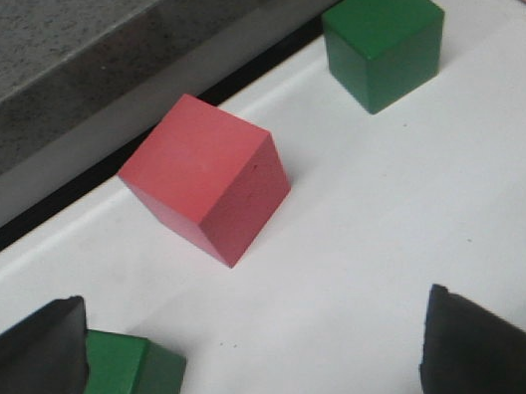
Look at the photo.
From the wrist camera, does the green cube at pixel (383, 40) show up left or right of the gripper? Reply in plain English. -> The answer is right.
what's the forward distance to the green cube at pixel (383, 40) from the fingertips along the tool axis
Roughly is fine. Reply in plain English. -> Around 0.18 metres to go.
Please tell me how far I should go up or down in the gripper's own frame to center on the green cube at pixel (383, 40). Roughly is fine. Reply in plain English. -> Roughly 0.07 metres up.
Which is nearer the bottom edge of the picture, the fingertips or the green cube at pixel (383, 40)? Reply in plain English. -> The fingertips are closer to the bottom edge than the green cube at pixel (383, 40).
